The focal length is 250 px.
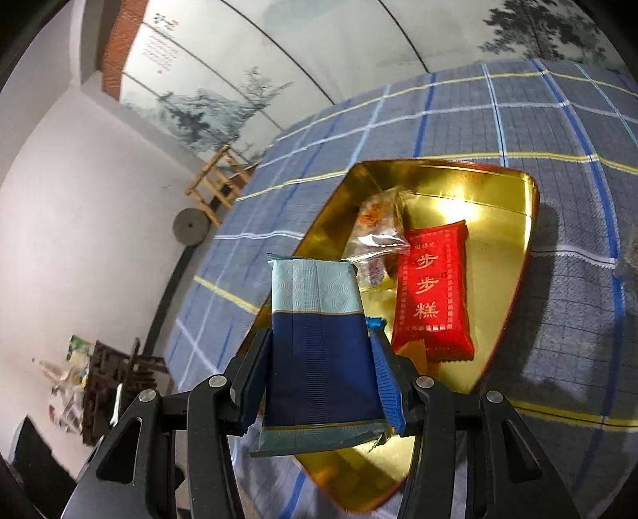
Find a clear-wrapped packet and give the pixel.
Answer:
(377, 236)

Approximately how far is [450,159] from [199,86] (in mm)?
1620

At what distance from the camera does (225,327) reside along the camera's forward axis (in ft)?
1.095

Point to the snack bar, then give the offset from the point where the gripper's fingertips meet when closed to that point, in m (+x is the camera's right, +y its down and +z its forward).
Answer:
(319,347), offset (-0.001, 0.001, -0.014)

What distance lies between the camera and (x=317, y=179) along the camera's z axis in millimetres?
360

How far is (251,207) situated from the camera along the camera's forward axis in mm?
481

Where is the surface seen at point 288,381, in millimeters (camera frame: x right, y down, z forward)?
(-14, 49, 100)

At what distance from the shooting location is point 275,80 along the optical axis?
96.7 centimetres

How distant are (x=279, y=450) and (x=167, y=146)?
132.94 inches

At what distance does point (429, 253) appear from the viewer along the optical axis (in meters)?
0.173

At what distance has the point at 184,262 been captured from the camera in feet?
9.222

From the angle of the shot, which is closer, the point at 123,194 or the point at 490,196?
the point at 490,196

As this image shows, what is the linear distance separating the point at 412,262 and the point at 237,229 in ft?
1.272

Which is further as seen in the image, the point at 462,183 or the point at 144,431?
the point at 462,183

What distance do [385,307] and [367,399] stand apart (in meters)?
0.104

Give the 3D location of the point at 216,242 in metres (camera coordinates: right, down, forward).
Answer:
(-0.235, -0.062, 0.523)

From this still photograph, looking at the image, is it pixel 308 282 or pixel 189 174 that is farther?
pixel 189 174

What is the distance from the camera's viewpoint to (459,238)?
163mm

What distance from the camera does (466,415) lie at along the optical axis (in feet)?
0.207
